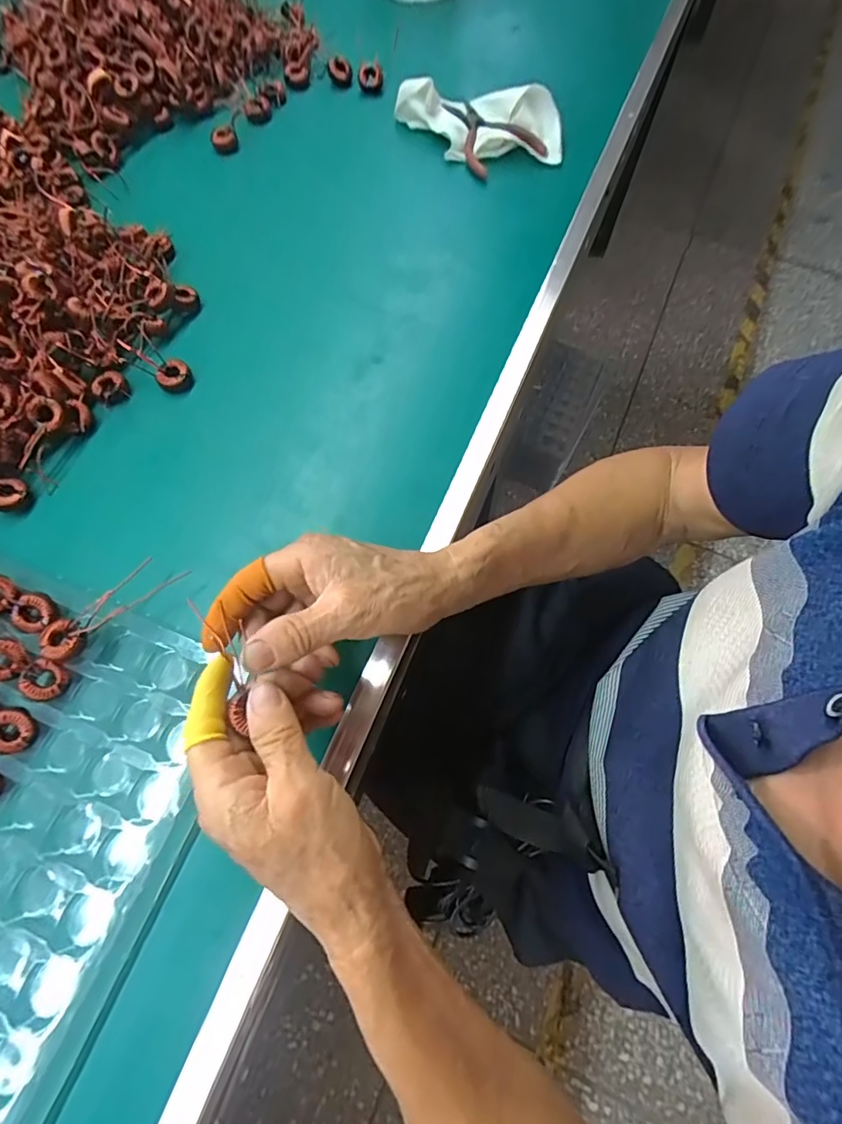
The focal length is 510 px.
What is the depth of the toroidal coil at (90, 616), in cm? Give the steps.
Edge pixels: (59, 662), (184, 571)
Physical span across the line of sight ~ 10.6 cm
Span in the image = sqrt((184 - 59)**2 + (662 - 571)**2) = 155 px
Distance = focal length * physical span / span in the image = 510 * 10.6 / 155 = 34.9 cm
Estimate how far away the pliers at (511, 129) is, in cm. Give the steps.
Edge pixels: (448, 103), (481, 182)
Physical span across the line of sight ~ 9.0 cm
Span in the image = sqrt((481 - 448)**2 + (182 - 103)**2) = 86 px
Distance = focal length * physical span / span in the image = 510 * 9.0 / 86 = 53.4 cm
